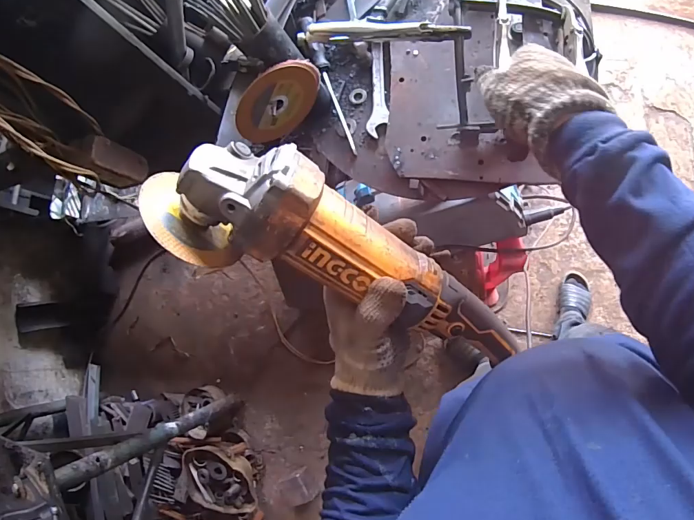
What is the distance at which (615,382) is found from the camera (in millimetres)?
255

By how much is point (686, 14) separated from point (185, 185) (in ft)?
6.629

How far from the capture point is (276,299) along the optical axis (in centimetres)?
146.7

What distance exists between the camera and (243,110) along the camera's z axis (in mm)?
453

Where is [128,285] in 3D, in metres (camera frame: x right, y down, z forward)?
(-0.981, 0.089, 1.690)

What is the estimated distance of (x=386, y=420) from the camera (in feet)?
1.177

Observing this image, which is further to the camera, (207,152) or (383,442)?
(383,442)

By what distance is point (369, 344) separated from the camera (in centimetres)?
32.6

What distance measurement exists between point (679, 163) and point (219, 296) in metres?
1.733

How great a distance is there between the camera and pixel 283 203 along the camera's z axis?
0.904 ft

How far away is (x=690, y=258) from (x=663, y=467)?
0.125 meters

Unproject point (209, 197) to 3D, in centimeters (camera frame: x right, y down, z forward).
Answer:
(-9.6, -4.2, 27.8)

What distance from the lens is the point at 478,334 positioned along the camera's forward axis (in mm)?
381

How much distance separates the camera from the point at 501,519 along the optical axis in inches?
8.20

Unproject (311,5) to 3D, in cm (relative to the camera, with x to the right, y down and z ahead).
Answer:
(-9.4, -43.4, 64.4)

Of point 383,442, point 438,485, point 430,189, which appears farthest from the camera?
point 430,189

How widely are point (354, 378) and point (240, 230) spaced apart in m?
0.161

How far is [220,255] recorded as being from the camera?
0.304m

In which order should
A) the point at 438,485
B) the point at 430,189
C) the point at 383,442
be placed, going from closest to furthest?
the point at 438,485 < the point at 383,442 < the point at 430,189

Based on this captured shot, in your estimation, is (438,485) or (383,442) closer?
(438,485)

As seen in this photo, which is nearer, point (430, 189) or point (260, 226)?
point (260, 226)

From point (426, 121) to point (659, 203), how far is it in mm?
361

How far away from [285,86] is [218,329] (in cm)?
120.7
